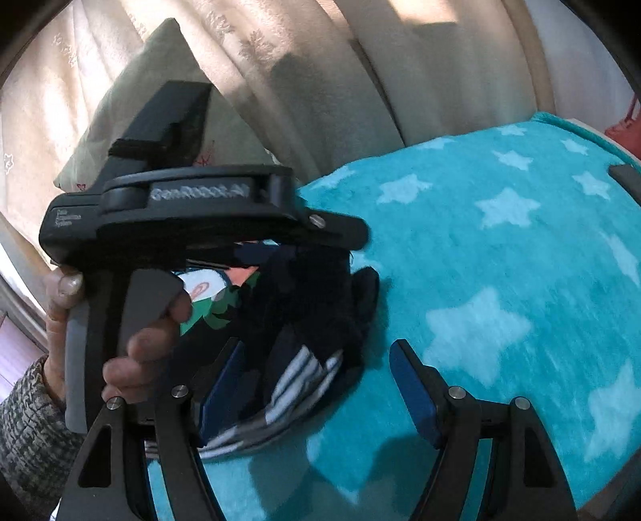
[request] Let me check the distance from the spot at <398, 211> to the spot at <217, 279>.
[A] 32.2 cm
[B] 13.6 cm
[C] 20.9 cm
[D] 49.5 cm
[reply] C
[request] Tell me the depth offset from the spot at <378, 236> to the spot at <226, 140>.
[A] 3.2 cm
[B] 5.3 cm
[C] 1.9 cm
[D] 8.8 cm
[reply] B
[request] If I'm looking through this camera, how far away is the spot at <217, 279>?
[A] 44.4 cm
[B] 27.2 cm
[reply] B
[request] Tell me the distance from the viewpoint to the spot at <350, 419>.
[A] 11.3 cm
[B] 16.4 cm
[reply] A
